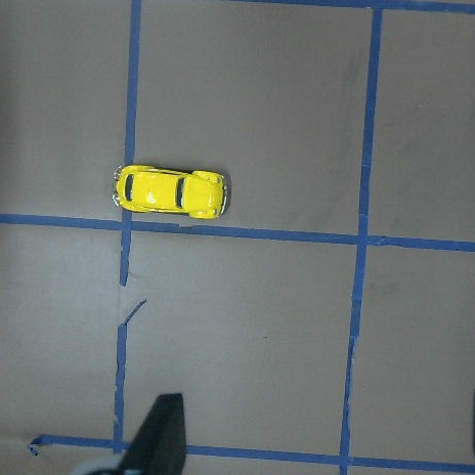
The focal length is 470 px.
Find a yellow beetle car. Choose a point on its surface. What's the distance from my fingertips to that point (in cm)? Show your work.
Where the fingertips would meet: at (326, 404), depth ≈ 16.0 cm
Yellow beetle car: at (143, 188), depth ≈ 46.1 cm
Forward = object depth − fingertip depth = 46.1 − 16.0 = 30.1 cm
Right of the fingertips ≈ -15.8 cm
Down from the fingertips ≈ -9.6 cm
Straight-line distance = √(forward² + right² + down²) = √(30.1² + (-15.8)² + (-9.6)²) = 35.3 cm
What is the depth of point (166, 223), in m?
0.495
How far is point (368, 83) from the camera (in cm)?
48.0
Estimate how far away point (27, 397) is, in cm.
51.0
